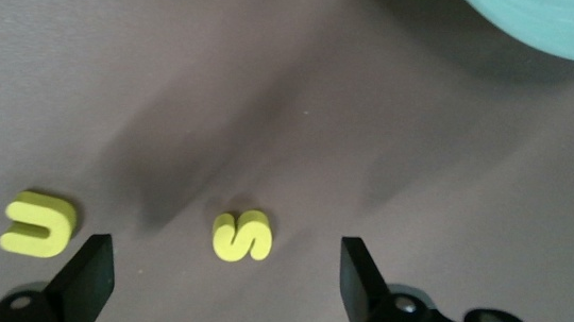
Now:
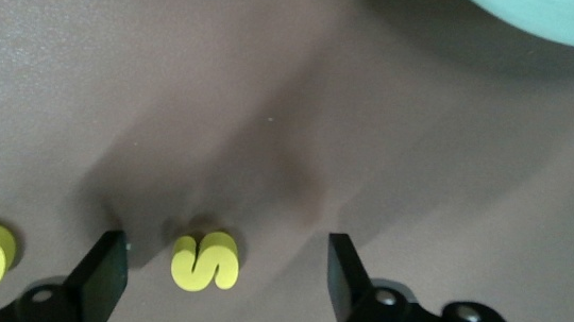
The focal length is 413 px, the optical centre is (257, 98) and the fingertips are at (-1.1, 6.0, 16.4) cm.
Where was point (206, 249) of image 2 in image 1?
[244, 224]
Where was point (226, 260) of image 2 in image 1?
[261, 235]
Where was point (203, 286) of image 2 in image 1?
[240, 257]
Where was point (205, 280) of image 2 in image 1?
[242, 251]
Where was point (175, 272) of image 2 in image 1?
[217, 244]
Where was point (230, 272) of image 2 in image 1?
[264, 245]
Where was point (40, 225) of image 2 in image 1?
[96, 201]
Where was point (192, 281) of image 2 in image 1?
[231, 252]
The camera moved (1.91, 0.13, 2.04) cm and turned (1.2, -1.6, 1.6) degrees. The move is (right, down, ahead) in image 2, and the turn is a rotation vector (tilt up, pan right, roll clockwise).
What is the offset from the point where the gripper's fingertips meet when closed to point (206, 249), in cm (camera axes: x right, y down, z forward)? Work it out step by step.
Match in image 1: (244, 224)
Lens distortion: small
With the camera's turn undone = (244, 224) rotated by (-1.2, 1.6, -1.6) degrees = (259, 234)
Disparity in x = 259 − 206 = 53 px
Pixels from centre = 259 − 257 = 2 px
Depth = (focal length × move right − pixels from centre × move ahead) / disparity = (413 × 1.91 − 2 × 2.04) / 53 = (788.83 − 4.08) / 53 = 784.75 / 53 = 14.8 cm
Right of the camera = (x − centre x) × depth / focal length = (206 − 257) × 14.8 / 413 = -1.8 cm
Down from the camera = (y − centre y) × depth / focal length = (249 − 98) × 14.8 / 413 = 5.4 cm
From the fingertips = (right, down, depth) − fingertips = (-1.8, 5.4, 14.8) − (-1.1, 6.0, 16.4) = (-0.7, -0.6, -1.6) cm
Between the fingers? yes
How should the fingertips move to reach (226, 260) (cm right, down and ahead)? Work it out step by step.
Match in image 1: (261, 235)
Lens distortion: small
With the camera's turn undone = (261, 235) rotated by (-1.2, 1.6, -1.6) degrees = (277, 244)
Disparity in x = 277 − 226 = 51 px
Pixels from centre = 277 − 257 = 20 px
Depth = (focal length × move right − pixels from centre × move ahead) / disparity = (413 × 1.91 − 20 × 2.04) / 51 = (788.83 − 40.8) / 51 = 748.03 / 51 = 14.7 cm
Right of the camera = (x − centre x) × depth / focal length = (226 − 257) × 14.7 / 413 = -1.1 cm
Down from the camera = (y − centre y) × depth / focal length = (260 − 98) × 14.7 / 413 = 5.8 cm
From the fingertips = (right, down, depth) − fingertips = (-1.1, 5.8, 14.7) − (-1.1, 6.0, 16.4) = (0.0, -0.2, -1.7) cm
Between the fingers? yes
